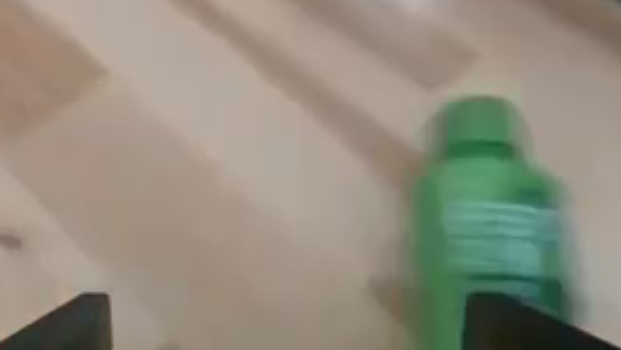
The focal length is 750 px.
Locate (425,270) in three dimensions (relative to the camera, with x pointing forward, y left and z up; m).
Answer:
(0.181, -0.026, -0.023)

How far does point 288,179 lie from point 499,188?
2.17 inches

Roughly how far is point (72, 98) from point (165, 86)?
0.027 metres

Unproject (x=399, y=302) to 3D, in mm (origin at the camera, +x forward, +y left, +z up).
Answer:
(191, -22, -32)

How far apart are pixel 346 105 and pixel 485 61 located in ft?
0.157

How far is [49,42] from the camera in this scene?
0.728ft

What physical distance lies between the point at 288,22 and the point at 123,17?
5.1 cm

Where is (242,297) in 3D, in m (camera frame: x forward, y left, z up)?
(0.186, 0.018, -0.031)

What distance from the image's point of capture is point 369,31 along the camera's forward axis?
23.9 cm

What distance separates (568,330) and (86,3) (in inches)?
7.35

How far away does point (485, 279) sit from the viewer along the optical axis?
172 mm

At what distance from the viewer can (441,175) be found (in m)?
0.190

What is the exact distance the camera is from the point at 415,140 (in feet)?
0.717

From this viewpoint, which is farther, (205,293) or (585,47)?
(585,47)

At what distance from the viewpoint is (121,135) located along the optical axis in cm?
20.7

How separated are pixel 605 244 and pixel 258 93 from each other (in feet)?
0.340

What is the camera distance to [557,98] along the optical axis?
0.234 meters

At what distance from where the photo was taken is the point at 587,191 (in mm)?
217

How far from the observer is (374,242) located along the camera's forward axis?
19.9 centimetres

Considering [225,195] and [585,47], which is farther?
[585,47]
